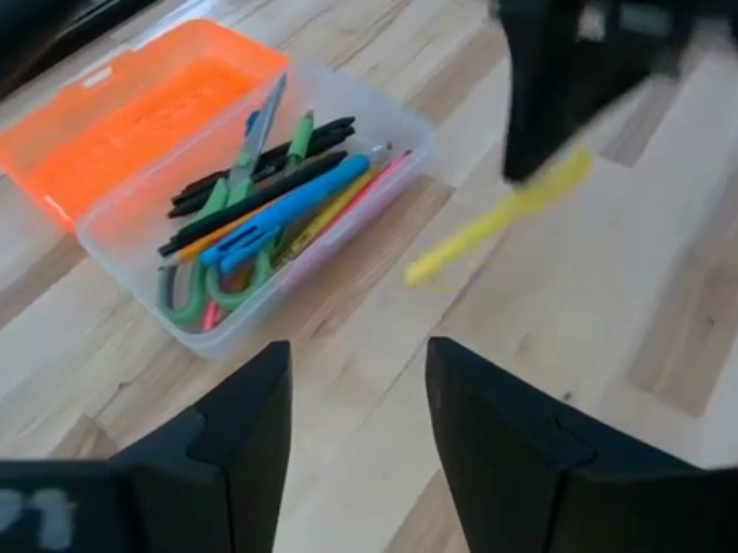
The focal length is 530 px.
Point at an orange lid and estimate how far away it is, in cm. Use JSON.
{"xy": [117, 120], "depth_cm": 43.6}
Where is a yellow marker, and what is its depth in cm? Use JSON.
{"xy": [530, 201], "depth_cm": 34.6}
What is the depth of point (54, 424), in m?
0.29
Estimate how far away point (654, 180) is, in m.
0.35
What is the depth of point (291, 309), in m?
0.32
